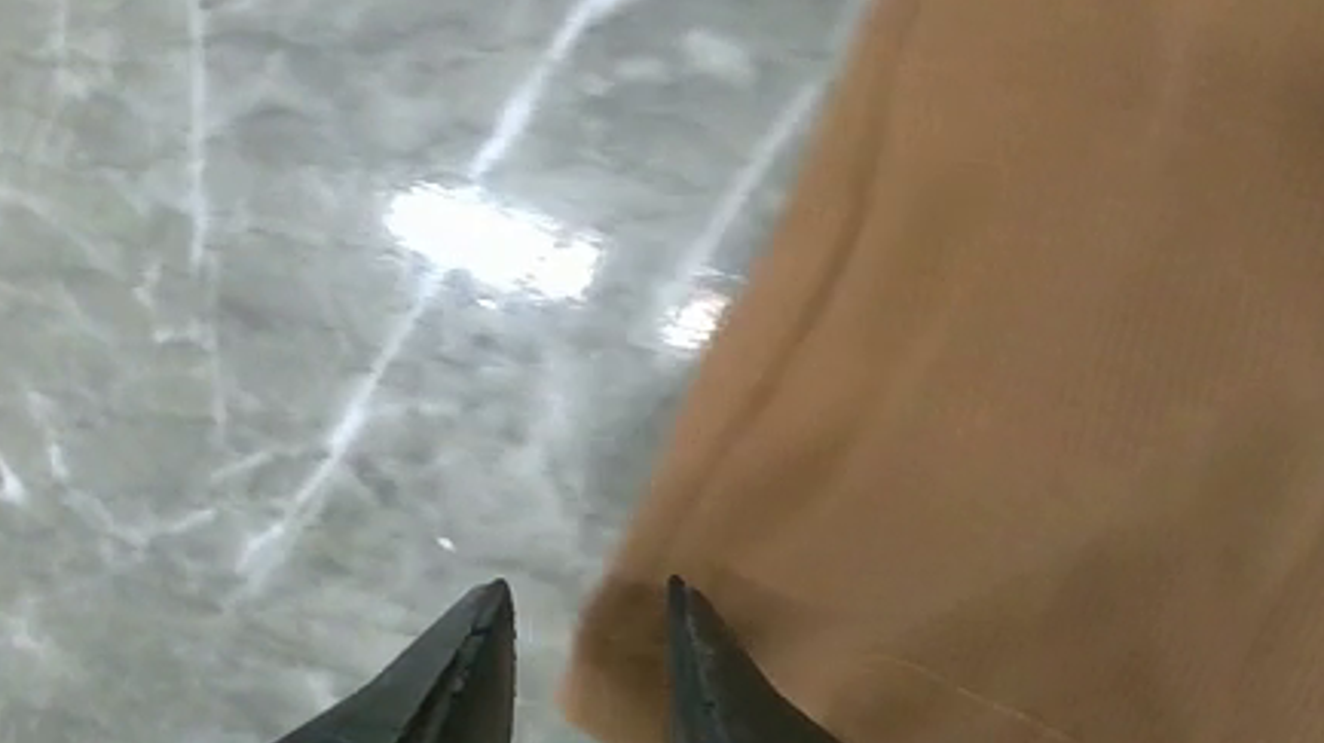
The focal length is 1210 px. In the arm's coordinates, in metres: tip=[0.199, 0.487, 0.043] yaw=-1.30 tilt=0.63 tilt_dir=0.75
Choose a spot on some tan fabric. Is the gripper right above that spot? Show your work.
Tan fabric: pixel (1123, 463)
Spot straight below the gripper: (641, 553)
Offset right in the image ≈ 0.062 m
Offset up in the image ≈ 0.020 m
Image right, in the arm's axes = (cos(yaw), sin(yaw)) = (cos(-1.30), sin(-1.30)) = (0.267, -0.964)
Image up, in the arm's axes = (-sin(yaw), cos(yaw)) = (0.964, 0.267)
Move = offset right × image right + offset up × image up = 0.062 × (0.267, -0.964) + 0.020 × (0.964, 0.267) = (0.036, -0.054) m
Target = tip + move = (0.199, 0.487) + (0.036, -0.054) = (0.235, 0.433) m
Length of the move = √(0.036² + (-0.054)²) = 0.065 m
Lined up (within 0.02 m)? 0.065 ≥ 0.02, so no
